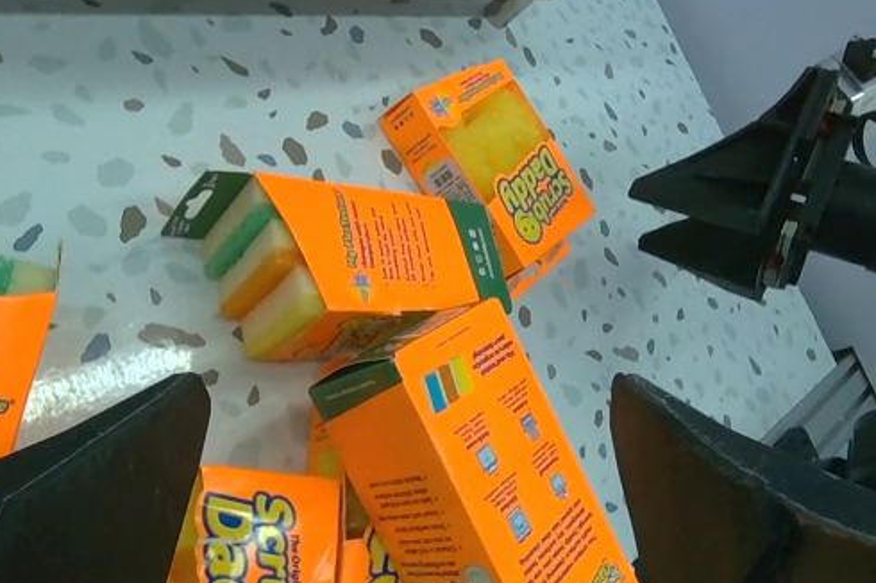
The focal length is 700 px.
Measured along the approach axis, the fingertips are short of the shelved sponge pack at (322, 265) by 127 millimeters.
The lateral shift required before the jaws line up with the shelved sponge pack at (322, 265) is 45 millimeters left.
